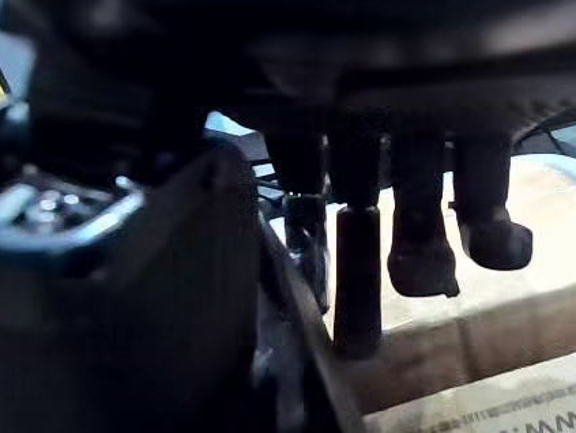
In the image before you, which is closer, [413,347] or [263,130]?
[263,130]

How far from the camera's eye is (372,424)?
0.386ft

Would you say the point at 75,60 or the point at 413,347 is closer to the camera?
the point at 75,60

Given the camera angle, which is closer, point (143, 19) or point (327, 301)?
point (143, 19)

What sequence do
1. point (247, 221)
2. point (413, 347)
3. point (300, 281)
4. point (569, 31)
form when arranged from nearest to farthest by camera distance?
point (569, 31) < point (247, 221) < point (300, 281) < point (413, 347)

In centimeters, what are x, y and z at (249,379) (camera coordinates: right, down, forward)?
(-0.7, 3.0, 7.7)

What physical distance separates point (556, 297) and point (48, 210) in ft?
0.488

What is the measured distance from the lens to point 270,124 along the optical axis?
2.84 inches

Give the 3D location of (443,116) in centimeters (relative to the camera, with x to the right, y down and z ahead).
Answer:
(2.6, -1.6, 6.6)

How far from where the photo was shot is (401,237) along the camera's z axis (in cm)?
10.5

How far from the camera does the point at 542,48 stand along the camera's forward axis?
4.9 centimetres

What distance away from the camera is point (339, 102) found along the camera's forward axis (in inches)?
2.38

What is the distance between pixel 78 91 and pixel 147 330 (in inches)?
1.25

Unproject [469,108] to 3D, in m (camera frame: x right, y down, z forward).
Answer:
(0.029, -0.017, 0.062)

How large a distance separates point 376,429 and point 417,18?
110mm

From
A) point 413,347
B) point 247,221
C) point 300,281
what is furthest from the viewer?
point 413,347

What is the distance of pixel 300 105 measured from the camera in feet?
0.205

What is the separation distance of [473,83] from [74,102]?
53 mm

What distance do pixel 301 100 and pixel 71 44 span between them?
0.095 ft

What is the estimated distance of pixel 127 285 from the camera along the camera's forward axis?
53 millimetres

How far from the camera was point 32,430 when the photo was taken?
0.060m

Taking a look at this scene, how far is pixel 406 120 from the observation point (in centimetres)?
6.8

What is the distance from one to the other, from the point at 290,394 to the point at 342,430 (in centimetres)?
1.5
